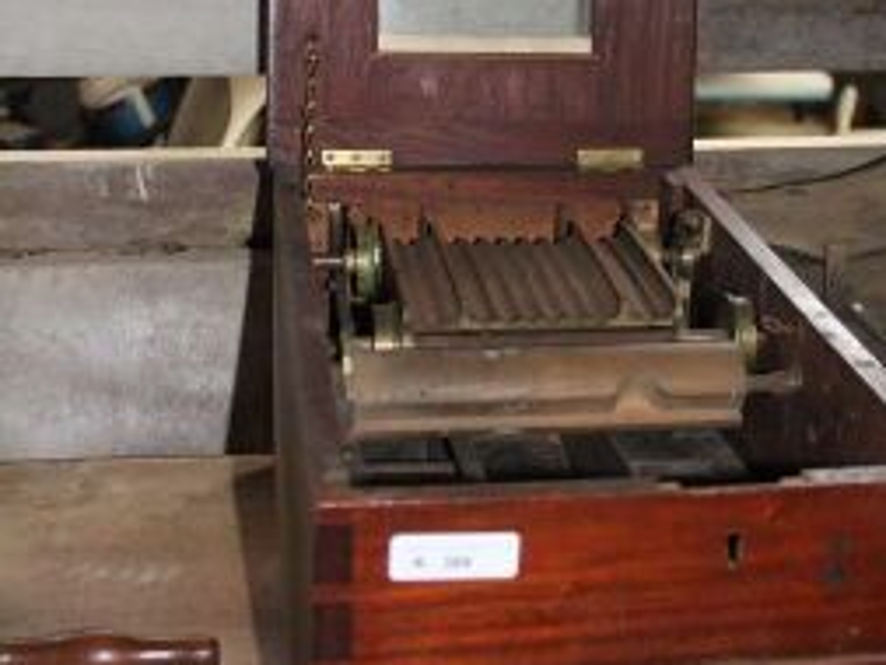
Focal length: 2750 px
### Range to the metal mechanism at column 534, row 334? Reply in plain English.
Roughly 4.8 feet.

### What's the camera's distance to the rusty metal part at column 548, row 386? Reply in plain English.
Roughly 4.7 feet.

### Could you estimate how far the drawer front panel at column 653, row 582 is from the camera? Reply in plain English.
About 4.0 feet.

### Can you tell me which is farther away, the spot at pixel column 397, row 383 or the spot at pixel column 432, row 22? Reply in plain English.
The spot at pixel column 432, row 22.

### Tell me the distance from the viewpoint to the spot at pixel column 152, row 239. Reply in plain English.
Close to 6.2 feet.

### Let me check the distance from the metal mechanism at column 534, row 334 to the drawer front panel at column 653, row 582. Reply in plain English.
Straight line: 0.9 feet.

